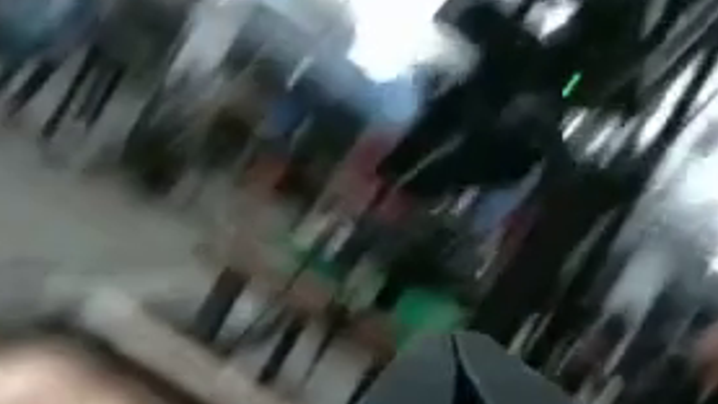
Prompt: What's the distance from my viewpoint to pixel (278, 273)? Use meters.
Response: About 1.882 m

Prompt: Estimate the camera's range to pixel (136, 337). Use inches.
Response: About 35.9 in

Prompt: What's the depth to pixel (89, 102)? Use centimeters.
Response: About 532.1 cm

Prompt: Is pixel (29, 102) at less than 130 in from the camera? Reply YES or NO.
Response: NO

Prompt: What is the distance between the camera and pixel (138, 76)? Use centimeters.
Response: About 524.4 cm

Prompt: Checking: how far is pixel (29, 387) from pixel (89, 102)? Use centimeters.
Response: About 489.7 cm

